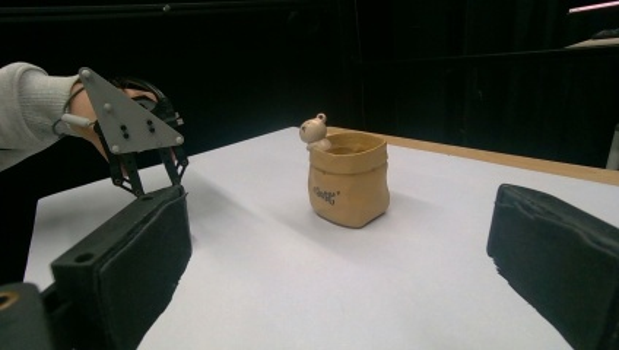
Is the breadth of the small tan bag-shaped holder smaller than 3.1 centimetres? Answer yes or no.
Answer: no
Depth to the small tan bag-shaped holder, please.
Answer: about 29.2 centimetres
